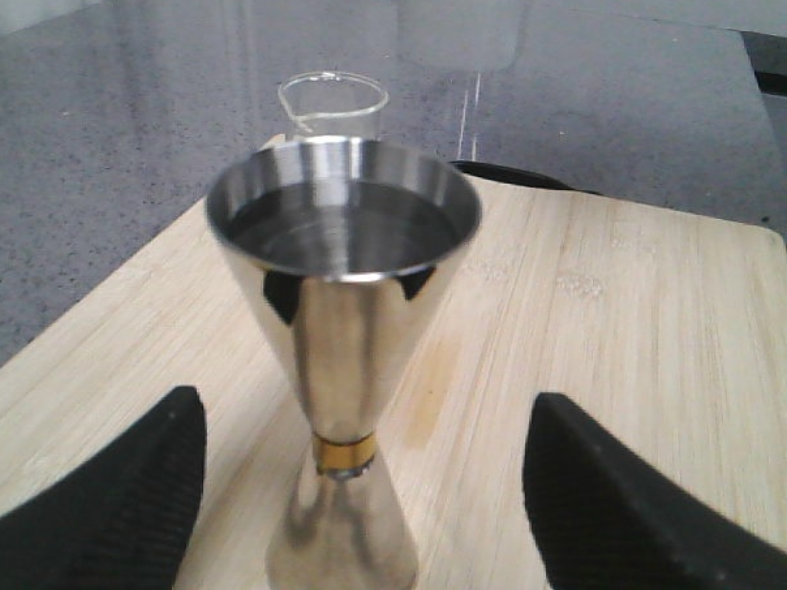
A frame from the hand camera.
in my own camera frame should I move up or down so I'm pointing straight at the steel jigger at (345, 343)
Tell me briefly.

Direction: up.

what is distance of the steel jigger at (345, 343) to the camera
Tell me briefly.

About 10.6 cm from the camera.

How far must the arm move sideways so the gripper is aligned with the steel jigger at (345, 343)? Tell me briefly.

From here, 0.4 cm to the left.

